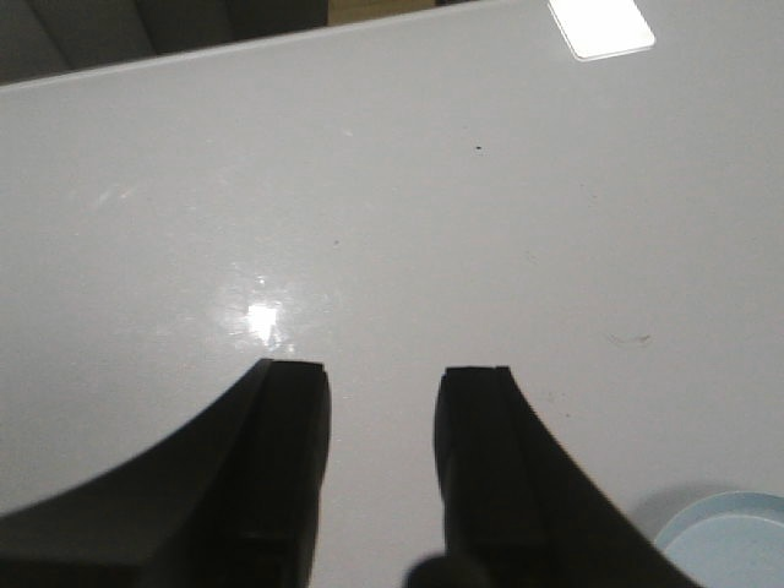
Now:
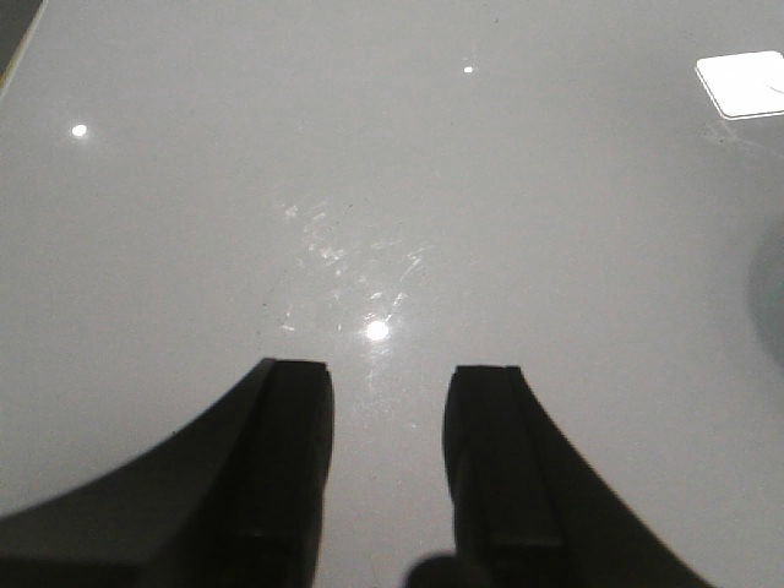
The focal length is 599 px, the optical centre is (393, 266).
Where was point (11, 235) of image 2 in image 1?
out of view
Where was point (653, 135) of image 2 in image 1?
hidden
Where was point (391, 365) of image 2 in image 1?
out of view
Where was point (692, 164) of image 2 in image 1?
hidden
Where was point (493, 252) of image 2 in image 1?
out of view
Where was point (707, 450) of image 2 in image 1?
out of view
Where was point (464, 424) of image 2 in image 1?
on the gripper
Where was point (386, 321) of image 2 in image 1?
out of view
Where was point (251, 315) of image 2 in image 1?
out of view
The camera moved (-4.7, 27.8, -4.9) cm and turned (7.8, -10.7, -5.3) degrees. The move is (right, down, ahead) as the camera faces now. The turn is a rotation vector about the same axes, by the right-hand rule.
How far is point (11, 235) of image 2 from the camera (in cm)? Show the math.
In image 1: out of view, so can't triangulate
Estimated depth ≈ 45.6 cm
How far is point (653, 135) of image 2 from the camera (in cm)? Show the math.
In image 1: hidden, so can't triangulate
Estimated depth ≈ 45.6 cm
